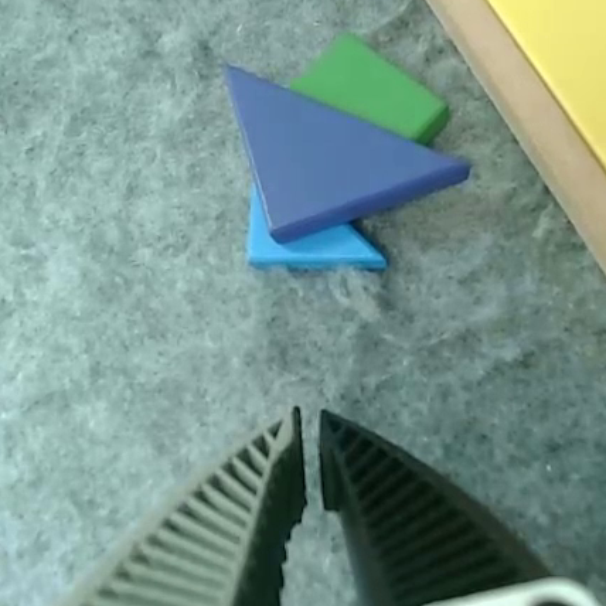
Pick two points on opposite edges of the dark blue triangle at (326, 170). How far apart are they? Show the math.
Actual span ~ 2.9 cm
Edge pixels: (299, 238), (349, 116)
Apparent span = sqrt((349 - 299)**2 + (238 - 116)**2) = 132 px
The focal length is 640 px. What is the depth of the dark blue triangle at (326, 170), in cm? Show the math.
Depth = focal length * actual span / apparent span = 640 * 2.9 / 132 = 14.1 cm
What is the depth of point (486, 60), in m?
0.154
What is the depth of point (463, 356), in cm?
14.7
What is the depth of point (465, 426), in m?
0.144
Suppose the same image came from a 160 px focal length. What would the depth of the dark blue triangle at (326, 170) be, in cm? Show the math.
Depth = focal length * actual span / apparent span = 160 * 2.9 / 132 = 3.5 cm
